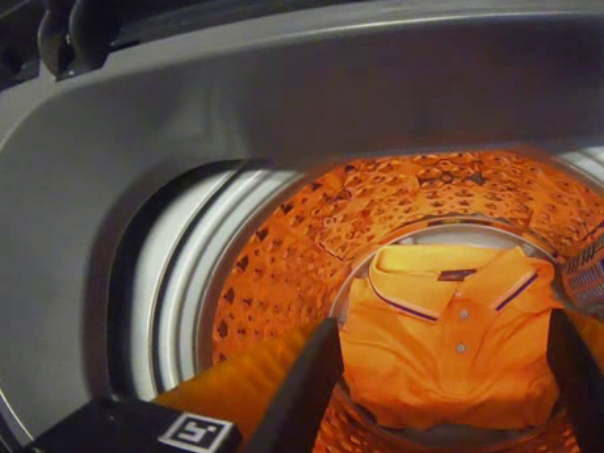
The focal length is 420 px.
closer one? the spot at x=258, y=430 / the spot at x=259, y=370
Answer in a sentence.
The spot at x=258, y=430 is closer.
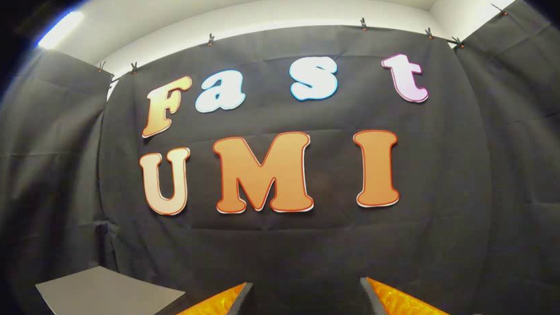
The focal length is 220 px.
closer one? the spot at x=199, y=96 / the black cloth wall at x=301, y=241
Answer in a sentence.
The black cloth wall at x=301, y=241 is closer.
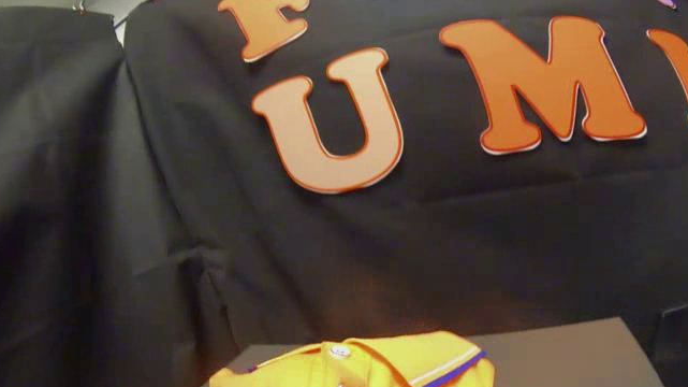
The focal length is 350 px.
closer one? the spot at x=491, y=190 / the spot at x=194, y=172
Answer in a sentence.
The spot at x=491, y=190 is closer.
